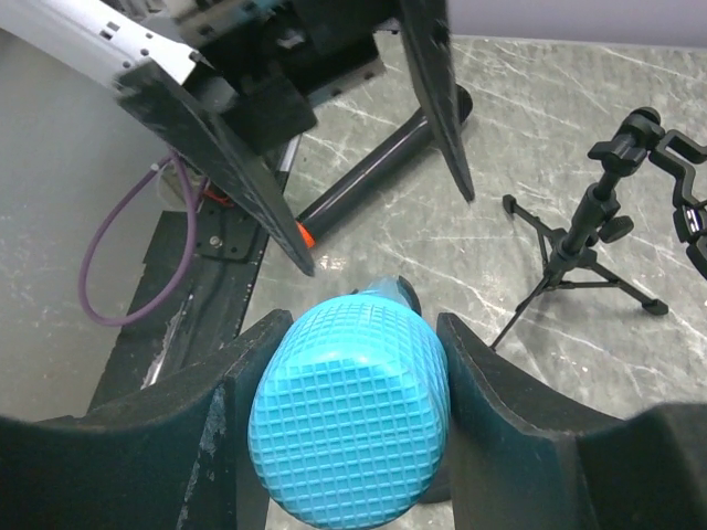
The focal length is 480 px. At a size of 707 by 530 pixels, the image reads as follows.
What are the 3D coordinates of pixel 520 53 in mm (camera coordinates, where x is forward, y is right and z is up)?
(577, 207, 262)

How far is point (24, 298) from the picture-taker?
52.3cm

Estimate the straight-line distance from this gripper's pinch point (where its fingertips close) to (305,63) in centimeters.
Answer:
15.5

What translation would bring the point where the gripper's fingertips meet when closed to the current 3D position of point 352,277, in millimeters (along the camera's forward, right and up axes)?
(333, -3, 5)

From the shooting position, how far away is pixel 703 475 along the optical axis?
0.029 metres

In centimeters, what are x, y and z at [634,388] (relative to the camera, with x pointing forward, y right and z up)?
(39.9, 24.3, -10.6)

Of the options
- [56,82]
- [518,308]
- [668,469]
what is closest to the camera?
[668,469]

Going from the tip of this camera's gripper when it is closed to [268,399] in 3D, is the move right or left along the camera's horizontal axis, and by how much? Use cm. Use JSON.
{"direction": "left", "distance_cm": 1.9}

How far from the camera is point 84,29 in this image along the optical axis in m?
0.387

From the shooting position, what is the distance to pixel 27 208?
57.7cm

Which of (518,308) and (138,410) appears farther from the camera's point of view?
(518,308)

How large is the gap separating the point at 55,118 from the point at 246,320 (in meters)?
0.402

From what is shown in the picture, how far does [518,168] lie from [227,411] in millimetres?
483

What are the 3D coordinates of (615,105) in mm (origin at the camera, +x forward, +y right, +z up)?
(525, 299, 182)

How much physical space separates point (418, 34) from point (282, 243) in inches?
4.53

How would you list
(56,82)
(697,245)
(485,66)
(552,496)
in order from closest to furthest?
(552,496) < (697,245) < (485,66) < (56,82)

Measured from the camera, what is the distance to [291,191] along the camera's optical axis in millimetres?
538

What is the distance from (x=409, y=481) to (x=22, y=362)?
527 millimetres

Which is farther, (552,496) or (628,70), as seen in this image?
(628,70)

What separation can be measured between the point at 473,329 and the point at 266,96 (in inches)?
11.54

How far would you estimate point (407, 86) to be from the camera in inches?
22.80

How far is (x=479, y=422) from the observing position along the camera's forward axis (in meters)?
0.079

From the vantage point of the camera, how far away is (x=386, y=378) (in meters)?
0.088

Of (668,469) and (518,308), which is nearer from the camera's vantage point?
(668,469)

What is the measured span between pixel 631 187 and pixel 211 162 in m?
0.439

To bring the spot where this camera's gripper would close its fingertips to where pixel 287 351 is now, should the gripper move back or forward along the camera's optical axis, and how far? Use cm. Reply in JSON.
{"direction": "back", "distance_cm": 5.2}

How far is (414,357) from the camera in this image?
95mm
